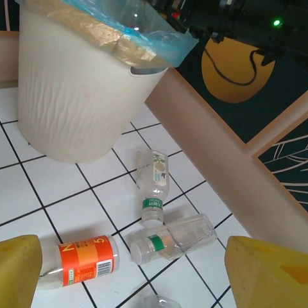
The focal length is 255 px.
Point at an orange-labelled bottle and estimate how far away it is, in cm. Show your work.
Pixel: (86, 258)
Endpoints: (72, 242), (80, 281)
Span in the image = √((80 - 72)² + (281 - 242)²) = 40 px
Real span ≈ 5.6 cm
Distance = focal length × real span / span in the image = 255 × 5.6 / 40 = 35.7 cm
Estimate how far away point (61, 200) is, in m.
0.463
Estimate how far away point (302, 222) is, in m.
0.567
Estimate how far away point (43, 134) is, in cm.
46.3
